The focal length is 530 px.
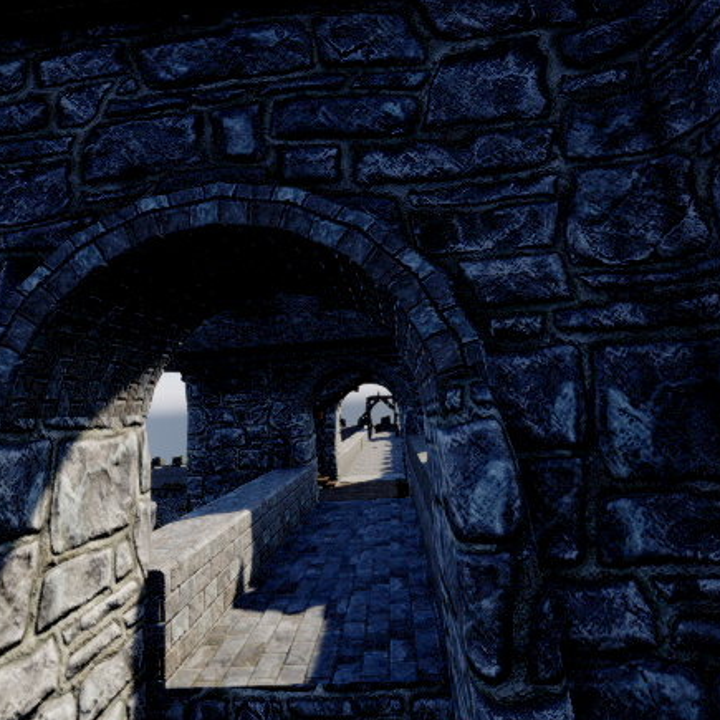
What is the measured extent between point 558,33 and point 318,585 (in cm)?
733

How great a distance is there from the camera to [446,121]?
11.3 ft

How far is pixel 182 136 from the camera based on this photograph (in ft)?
11.6

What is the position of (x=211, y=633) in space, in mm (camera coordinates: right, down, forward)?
(-1736, 3099, 6469)

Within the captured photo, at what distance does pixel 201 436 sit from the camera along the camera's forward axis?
1540 cm

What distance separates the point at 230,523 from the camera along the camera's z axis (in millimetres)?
7495

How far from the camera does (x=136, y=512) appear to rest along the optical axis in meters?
5.13

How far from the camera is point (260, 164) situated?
3494 millimetres

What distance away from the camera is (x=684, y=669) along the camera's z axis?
3115mm

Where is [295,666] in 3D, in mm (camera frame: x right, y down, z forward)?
(-645, 2941, 5549)

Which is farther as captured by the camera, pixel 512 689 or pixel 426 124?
pixel 426 124

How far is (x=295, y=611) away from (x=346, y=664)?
1.68 m

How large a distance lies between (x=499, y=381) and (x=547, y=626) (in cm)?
128

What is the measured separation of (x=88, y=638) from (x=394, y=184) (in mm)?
4137

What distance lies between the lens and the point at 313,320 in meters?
15.0

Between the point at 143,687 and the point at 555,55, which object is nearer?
the point at 555,55

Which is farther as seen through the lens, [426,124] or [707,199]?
[426,124]

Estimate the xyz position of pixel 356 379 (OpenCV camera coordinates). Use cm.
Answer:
(-13, 51, 1680)

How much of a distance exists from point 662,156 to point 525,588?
8.69 feet

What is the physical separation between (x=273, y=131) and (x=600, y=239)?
2.27 m

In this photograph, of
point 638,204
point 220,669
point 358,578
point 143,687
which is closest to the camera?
point 638,204

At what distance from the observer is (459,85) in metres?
3.47

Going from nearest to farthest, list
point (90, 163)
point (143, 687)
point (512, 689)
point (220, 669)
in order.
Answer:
1. point (512, 689)
2. point (90, 163)
3. point (143, 687)
4. point (220, 669)
